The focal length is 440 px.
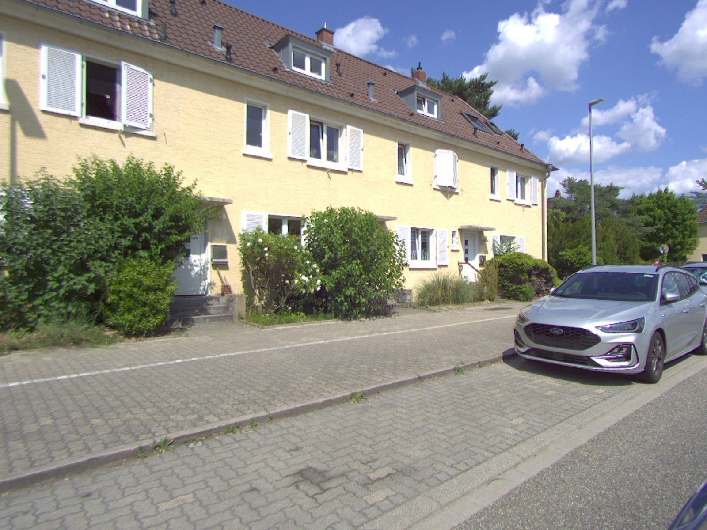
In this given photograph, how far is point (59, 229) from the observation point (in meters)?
7.42

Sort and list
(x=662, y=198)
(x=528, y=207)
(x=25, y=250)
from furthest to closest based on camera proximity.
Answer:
(x=662, y=198), (x=528, y=207), (x=25, y=250)

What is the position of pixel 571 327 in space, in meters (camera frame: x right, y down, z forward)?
(2.78, 0.77, 5.50)

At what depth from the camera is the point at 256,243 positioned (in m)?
10.2

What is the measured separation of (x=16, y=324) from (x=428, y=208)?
12414 mm

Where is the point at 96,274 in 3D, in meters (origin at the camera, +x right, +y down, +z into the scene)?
(-4.28, 0.16, 7.49)

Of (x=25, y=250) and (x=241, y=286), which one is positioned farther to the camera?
(x=241, y=286)

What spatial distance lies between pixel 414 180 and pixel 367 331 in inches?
320

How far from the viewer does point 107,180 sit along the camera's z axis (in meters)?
8.48

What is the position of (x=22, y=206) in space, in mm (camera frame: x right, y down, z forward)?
(-5423, -928, 7411)

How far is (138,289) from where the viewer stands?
308 inches

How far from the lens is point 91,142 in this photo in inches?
378

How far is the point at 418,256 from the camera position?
1602 cm

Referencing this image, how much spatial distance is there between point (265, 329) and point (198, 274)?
9.69 ft

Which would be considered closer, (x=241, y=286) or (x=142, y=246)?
(x=142, y=246)

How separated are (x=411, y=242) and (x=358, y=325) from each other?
6.26 meters

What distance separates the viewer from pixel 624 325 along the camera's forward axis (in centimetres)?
524

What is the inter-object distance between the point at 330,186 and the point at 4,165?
25.2ft

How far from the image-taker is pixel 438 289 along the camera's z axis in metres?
14.6

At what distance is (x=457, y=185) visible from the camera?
669 inches

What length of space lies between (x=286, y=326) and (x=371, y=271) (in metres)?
2.76

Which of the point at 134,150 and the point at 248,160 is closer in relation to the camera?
the point at 134,150

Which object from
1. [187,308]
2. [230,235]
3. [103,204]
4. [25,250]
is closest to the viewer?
[25,250]
